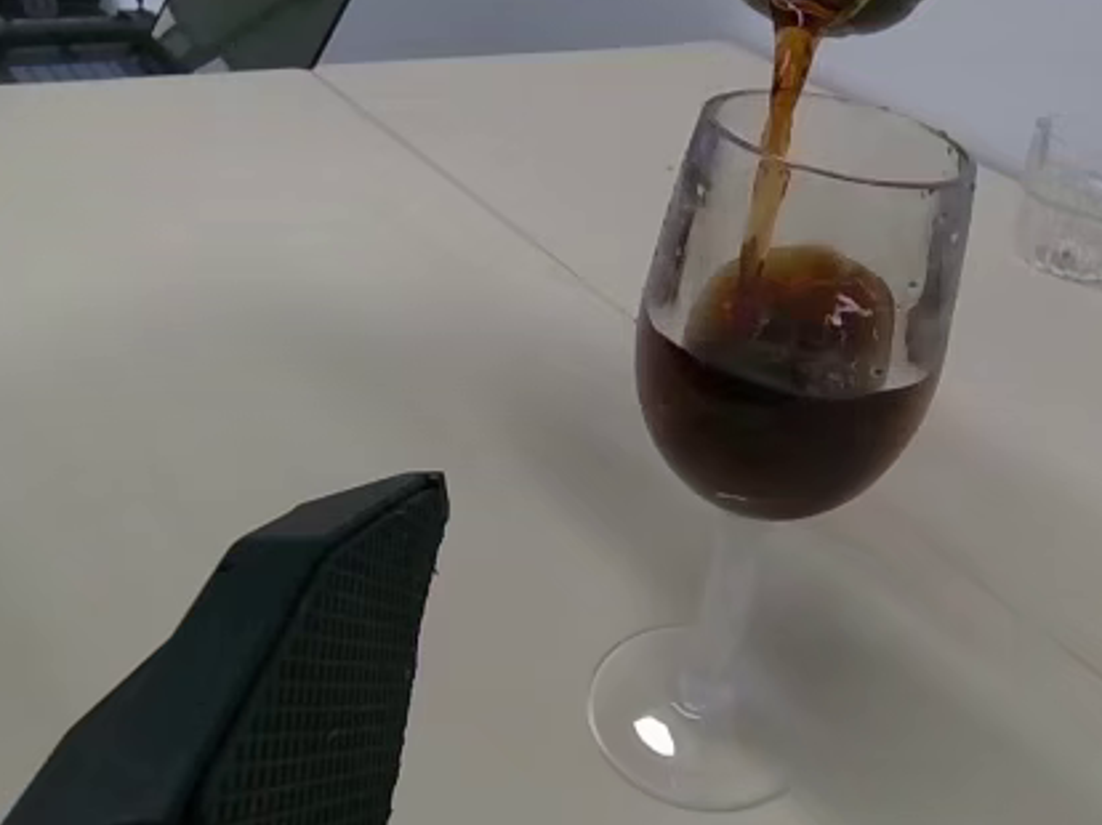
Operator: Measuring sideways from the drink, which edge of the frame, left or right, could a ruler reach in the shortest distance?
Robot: right
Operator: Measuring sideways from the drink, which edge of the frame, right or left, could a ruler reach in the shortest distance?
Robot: right
